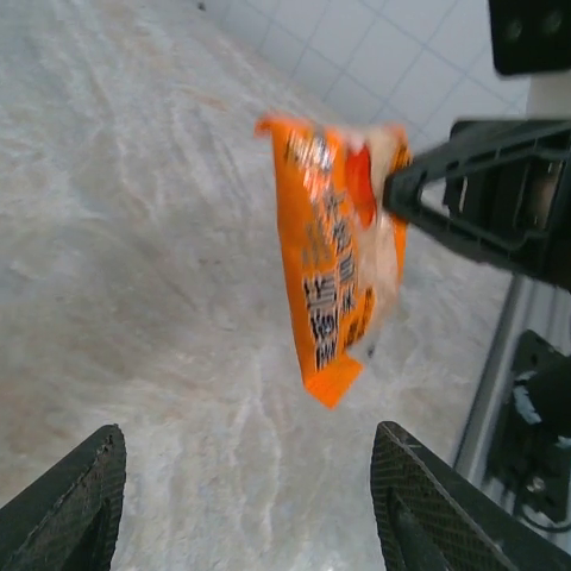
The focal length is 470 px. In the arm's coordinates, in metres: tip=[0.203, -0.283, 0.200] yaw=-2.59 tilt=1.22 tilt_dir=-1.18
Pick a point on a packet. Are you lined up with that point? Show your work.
Packet: pixel (338, 257)
Going straight down, the gripper lands: below the picture
Offset right in the picture ≈ 0.035 m
Offset up in the picture ≈ 0.071 m
Picture right, in the arm's axes = (cos(yaw), sin(yaw)) = (cos(-2.59), sin(-2.59)) = (-0.852, -0.524)
Picture up, in the arm's axes = (-sin(yaw), cos(yaw)) = (0.524, -0.852)
Move = offset right × picture right + offset up × picture up = 0.035 × (-0.852, -0.524) + 0.071 × (0.524, -0.852) = (0.007, -0.079) m
Target = tip + move = (0.203, -0.283) + (0.007, -0.079) = (0.210, -0.362) m
Distance to move = √(0.007² + (-0.079)²) = 0.079 m
Lined up (within 0.02 m)? 0.079 ≥ 0.02, so no
